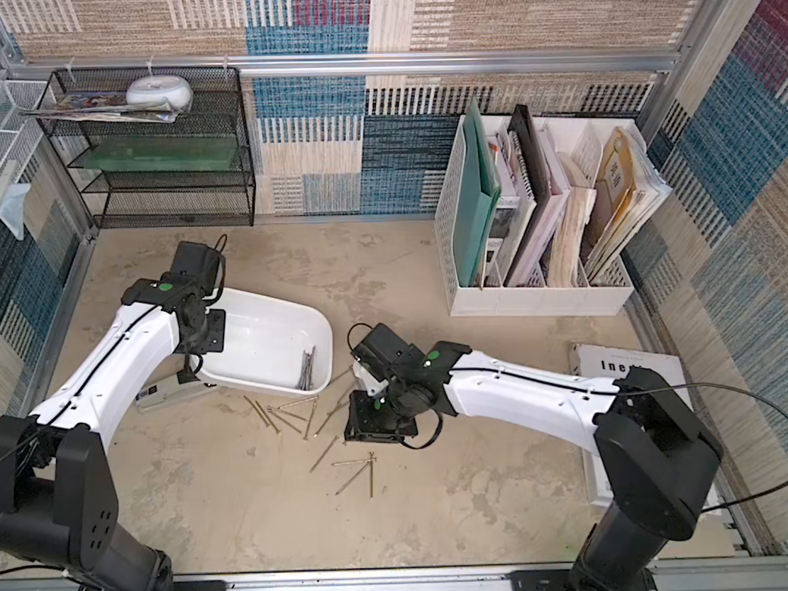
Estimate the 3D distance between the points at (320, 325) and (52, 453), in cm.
55.8
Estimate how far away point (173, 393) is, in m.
0.937
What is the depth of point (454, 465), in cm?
87.5
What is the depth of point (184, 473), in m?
0.874
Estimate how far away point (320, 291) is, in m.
1.106
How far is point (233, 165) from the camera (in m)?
0.980
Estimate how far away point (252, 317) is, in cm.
97.1
